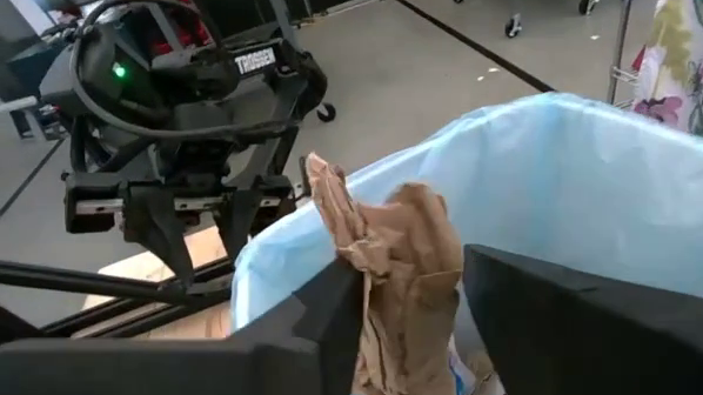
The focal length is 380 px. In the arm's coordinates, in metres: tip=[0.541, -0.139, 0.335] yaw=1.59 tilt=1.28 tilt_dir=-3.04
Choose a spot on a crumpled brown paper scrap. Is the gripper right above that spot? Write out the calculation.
Crumpled brown paper scrap: pixel (400, 263)
Going straight down, the gripper lands at: (414, 258)
Offset right in the picture: about -0.002 m
Offset up in the picture: about -0.009 m
Picture right, in the arm's axes = (cos(yaw), sin(yaw)) = (cos(1.59), sin(1.59)) = (-0.019, 1.000)
Picture up, in the arm's axes = (-sin(yaw), cos(yaw)) = (-1.000, -0.019)
Move = offset right * picture right + offset up * picture up = -0.002 * (-0.019, 1.000) + (-0.009) * (-1.000, -0.019) = (0.009, -0.002) m
Goal = tip + move = (0.541, -0.139) + (0.009, -0.002) = (0.550, -0.141) m
Distance to move = sqrt(0.009^2 + (-0.002)^2) = 0.009 m
Lined up (within 0.02 m)? 0.009 < 0.02, so yes
